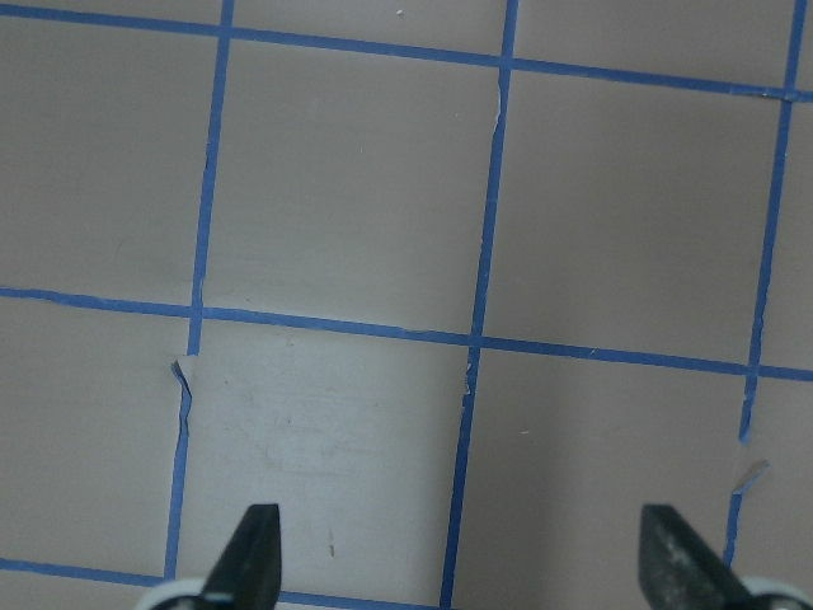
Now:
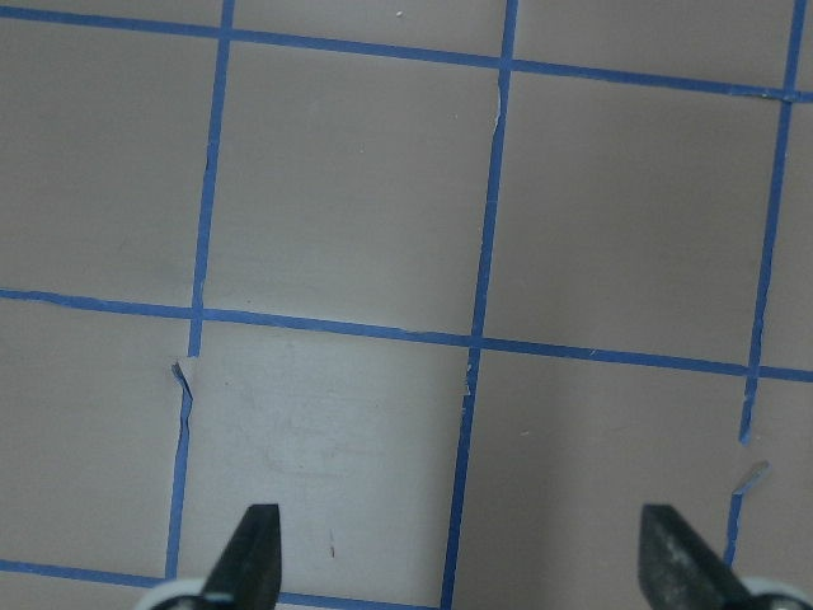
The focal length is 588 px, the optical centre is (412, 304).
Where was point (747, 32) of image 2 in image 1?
[748, 31]
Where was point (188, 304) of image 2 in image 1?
[187, 302]
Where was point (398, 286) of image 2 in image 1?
[398, 285]
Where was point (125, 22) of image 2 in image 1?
[124, 20]
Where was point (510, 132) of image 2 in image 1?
[510, 131]
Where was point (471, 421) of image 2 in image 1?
[471, 420]
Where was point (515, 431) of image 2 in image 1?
[514, 430]
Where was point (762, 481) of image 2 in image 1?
[762, 480]
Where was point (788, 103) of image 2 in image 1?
[788, 103]
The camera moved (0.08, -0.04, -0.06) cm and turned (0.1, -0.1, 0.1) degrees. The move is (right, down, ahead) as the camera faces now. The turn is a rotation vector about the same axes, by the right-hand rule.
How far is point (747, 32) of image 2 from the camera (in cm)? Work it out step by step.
In image 1: (748, 31)
Lens distortion: small
With the camera's turn undone = (748, 31) rotated by (-0.1, 0.1, -0.1) degrees = (749, 31)
Parallax in x = 749 − 747 = 2 px, too small to triangulate
Depth ≈ 49.9 cm
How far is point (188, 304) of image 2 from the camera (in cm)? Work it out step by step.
In image 1: (187, 302)
Lens distortion: small
With the camera's turn undone = (187, 302) rotated by (-0.1, 0.1, -0.1) degrees = (188, 303)
Parallax in y = 303 − 304 = -1 px, too small to triangulate
Depth ≈ 50.3 cm
